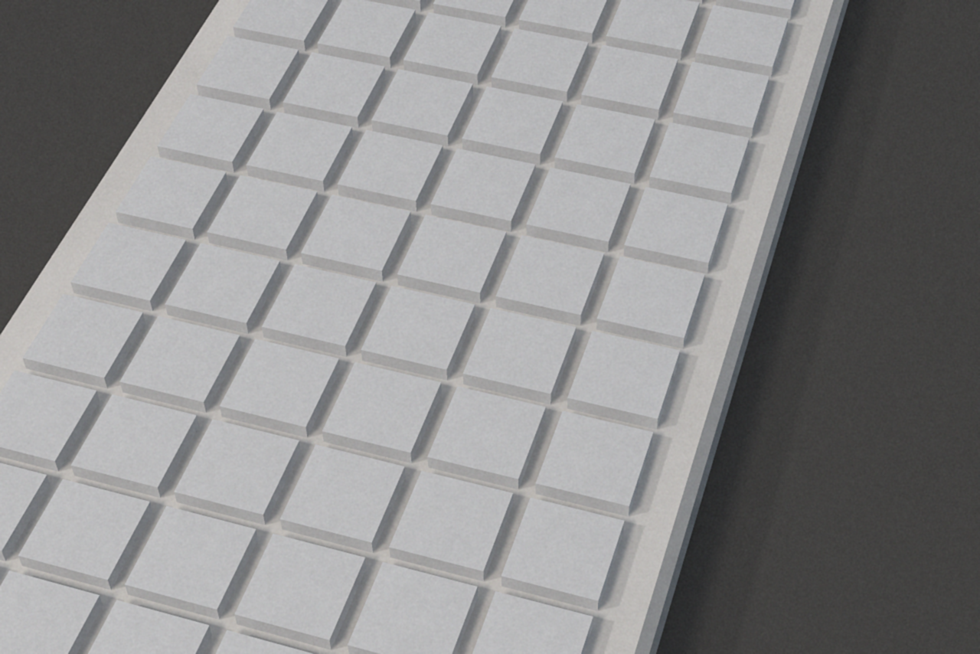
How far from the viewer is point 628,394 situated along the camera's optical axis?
0.31 meters

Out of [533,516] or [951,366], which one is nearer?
[533,516]

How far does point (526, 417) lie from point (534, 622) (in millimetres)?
41

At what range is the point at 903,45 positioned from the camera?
394mm

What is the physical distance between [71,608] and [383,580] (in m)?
0.05

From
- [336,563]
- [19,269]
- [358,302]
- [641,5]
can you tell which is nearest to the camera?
[336,563]

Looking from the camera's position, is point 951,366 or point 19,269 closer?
point 951,366

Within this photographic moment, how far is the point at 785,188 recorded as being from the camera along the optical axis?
0.35 metres

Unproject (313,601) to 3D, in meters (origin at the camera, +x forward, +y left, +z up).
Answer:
(0.283, 0.028, -0.043)

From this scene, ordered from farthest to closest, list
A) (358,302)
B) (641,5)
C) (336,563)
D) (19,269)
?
(641,5)
(19,269)
(358,302)
(336,563)

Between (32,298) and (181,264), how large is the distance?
0.03 metres

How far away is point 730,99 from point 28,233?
0.14m

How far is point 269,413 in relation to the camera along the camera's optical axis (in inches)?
12.14

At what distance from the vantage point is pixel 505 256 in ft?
1.10

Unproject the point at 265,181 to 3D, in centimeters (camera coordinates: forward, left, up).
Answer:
(34.6, 4.3, 2.8)

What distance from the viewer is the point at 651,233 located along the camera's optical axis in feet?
1.10

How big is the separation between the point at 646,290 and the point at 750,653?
0.07m

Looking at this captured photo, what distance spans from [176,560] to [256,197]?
0.08m

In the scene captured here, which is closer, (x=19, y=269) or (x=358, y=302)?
(x=358, y=302)

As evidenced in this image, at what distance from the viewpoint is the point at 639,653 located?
0.918 ft

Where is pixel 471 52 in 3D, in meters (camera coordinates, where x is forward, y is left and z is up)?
(0.370, 0.004, 0.057)

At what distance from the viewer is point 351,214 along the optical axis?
340 millimetres

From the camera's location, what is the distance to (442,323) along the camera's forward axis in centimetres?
32.1
